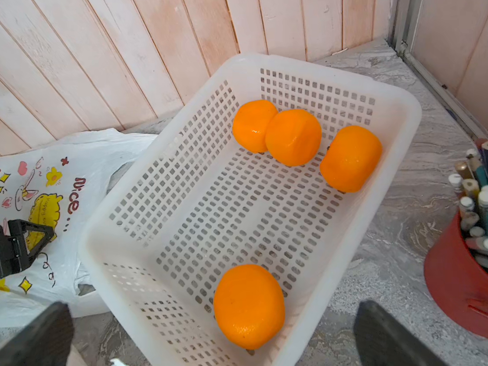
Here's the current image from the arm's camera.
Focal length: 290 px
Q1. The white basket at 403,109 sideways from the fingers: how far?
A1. Approximately 19.7 centimeters right.

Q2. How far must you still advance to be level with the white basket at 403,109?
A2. Looks like 23.6 centimeters.

